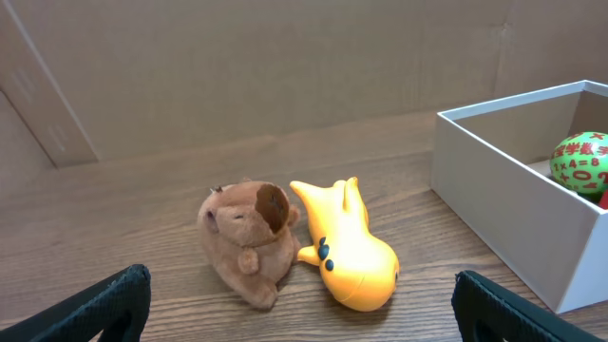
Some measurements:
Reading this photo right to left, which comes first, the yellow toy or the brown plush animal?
the yellow toy

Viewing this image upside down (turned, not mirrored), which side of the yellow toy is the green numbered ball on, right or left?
left

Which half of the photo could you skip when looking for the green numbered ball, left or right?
left

